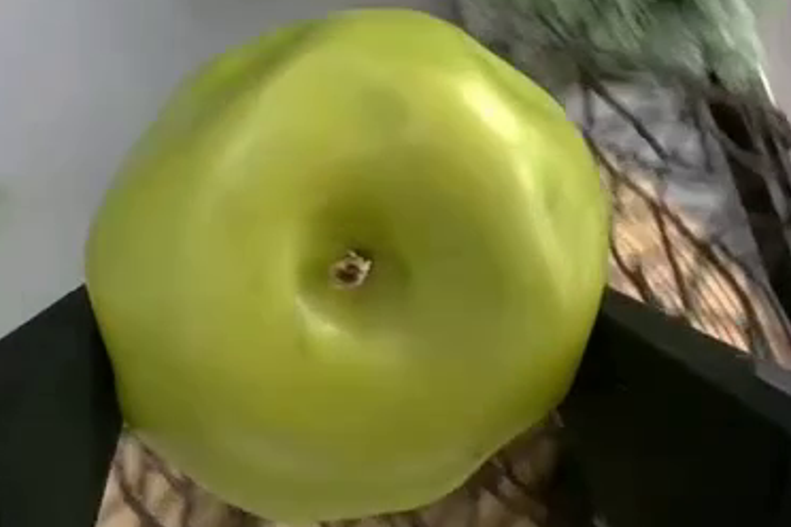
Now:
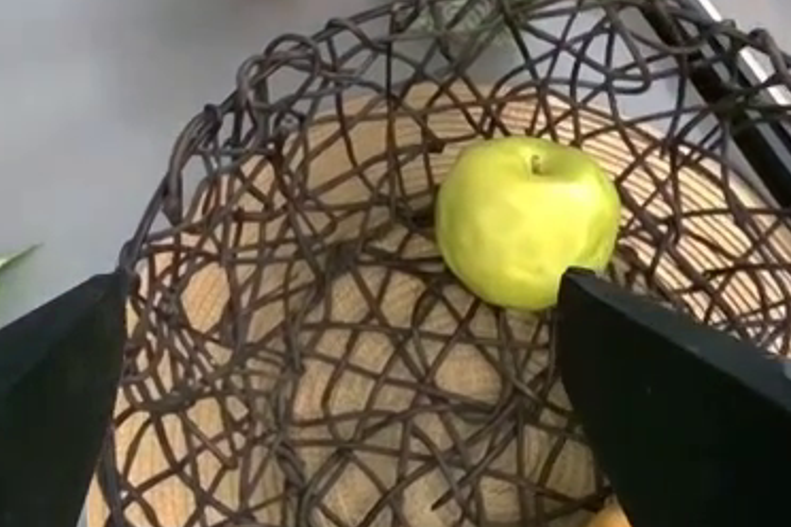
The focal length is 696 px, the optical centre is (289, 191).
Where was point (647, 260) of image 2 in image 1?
hidden
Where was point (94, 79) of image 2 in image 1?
[105, 14]
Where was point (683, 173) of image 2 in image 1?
[709, 272]
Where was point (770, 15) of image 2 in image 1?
[777, 65]
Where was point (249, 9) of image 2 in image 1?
out of view
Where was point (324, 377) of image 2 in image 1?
hidden
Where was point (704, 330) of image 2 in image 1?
on the gripper
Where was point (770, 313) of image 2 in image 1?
hidden
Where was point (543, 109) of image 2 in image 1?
hidden
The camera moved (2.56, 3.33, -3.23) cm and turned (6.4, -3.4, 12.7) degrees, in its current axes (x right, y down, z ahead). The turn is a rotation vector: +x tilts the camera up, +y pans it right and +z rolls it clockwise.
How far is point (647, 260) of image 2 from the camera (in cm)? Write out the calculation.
Match in image 1: hidden, so can't triangulate
Depth by eye ≈ 33.0 cm
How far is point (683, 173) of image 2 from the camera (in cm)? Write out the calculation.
Match in image 1: (709, 272)
Lens distortion: small
Corrected for the turn = (709, 272) rotated by (-6.4, 3.4, -12.7) degrees = (790, 251)
Disparity in x = 790 - 683 = 107 px
Pixels from centre = 790 - 289 = 501 px
Depth = (focal length × move right - pixels from centre × move ahead) / disparity = (696 × 2.56 - 501 × (-3.23)) / 107 = (1781.76 - (-1618.23)) / 107 = 3399.99 / 107 = 31.8 cm
